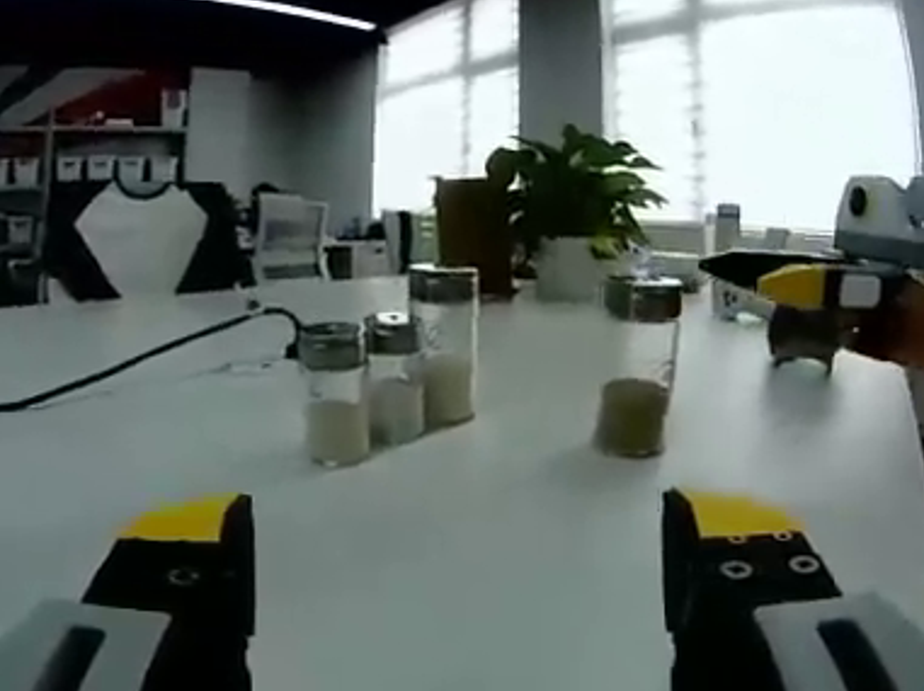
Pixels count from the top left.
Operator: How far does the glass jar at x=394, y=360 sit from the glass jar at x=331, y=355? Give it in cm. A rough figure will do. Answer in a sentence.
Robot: The vector from the glass jar at x=331, y=355 to the glass jar at x=394, y=360 has a length of 6 centimeters.
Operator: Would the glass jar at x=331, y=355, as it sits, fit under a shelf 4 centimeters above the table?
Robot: No
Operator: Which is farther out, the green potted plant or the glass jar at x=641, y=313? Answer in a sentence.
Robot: Comparing how far the green potted plant and the glass jar at x=641, y=313 are from the camera, the farther is the green potted plant.
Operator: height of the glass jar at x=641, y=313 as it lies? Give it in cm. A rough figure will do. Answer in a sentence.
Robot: In this pose, the height of the glass jar at x=641, y=313 is 12 centimeters.
